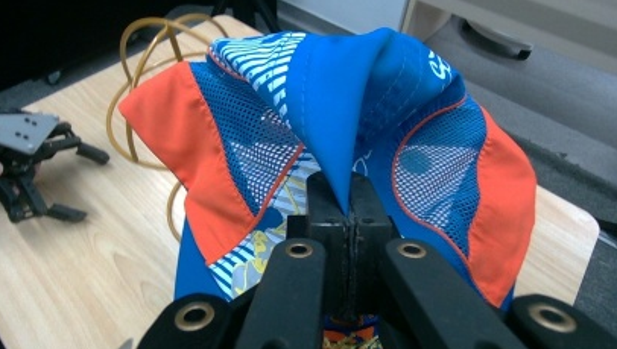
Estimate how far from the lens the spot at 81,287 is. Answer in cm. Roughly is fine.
38cm
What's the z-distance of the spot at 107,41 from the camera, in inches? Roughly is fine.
61in
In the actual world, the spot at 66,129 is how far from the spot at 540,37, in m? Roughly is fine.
1.47m
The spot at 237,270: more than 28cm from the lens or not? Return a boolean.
false
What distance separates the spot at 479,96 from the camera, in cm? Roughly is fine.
154cm
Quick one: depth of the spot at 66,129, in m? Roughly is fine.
0.45m
